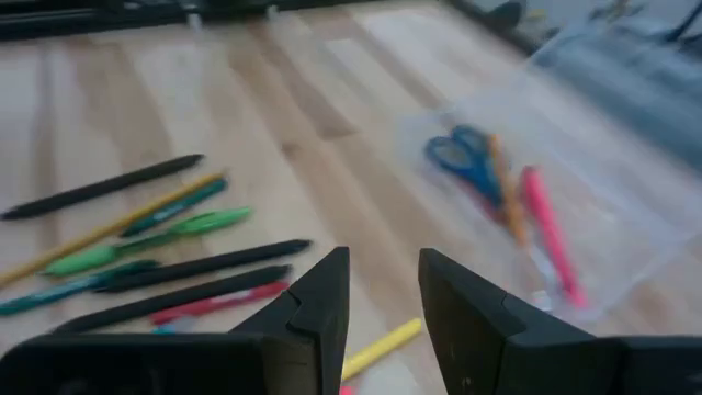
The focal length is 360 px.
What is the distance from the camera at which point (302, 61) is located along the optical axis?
1.461ft

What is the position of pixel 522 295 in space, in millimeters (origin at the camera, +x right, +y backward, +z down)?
(126, -264, 73)

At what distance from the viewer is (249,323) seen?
0.205ft

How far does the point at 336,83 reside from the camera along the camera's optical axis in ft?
1.380

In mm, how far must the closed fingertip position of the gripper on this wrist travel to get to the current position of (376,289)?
153

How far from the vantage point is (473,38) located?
0.546 meters

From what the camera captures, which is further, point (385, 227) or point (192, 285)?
point (385, 227)

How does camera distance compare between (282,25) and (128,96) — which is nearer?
(128,96)

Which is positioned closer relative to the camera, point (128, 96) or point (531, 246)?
point (531, 246)

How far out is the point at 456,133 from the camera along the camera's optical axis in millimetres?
359

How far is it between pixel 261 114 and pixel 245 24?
0.207 metres

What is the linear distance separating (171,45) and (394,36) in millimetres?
300

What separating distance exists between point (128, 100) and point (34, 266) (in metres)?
0.193

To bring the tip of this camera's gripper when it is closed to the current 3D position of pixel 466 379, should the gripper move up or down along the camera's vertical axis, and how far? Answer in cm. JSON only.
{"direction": "down", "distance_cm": 1.9}

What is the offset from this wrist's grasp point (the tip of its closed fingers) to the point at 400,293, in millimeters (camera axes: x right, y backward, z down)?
(24, -145, 50)

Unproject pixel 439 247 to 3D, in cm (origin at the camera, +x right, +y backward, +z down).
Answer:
(6.9, -28.4, 4.0)

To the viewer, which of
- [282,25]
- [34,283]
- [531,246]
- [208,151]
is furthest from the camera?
[282,25]

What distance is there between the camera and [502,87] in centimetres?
45.9

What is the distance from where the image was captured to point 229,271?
0.249 metres

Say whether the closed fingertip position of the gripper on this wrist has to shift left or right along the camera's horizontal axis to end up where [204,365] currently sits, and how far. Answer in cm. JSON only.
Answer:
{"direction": "left", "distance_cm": 2.5}

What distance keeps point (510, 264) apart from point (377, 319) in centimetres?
11.9

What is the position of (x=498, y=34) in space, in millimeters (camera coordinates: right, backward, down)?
(228, -555, -256)

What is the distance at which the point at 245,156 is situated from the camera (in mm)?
327

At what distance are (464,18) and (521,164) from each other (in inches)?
13.87

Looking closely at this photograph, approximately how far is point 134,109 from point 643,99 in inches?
19.67

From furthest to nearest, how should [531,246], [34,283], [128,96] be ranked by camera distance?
[128,96] → [531,246] → [34,283]

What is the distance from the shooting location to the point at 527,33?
1.771ft
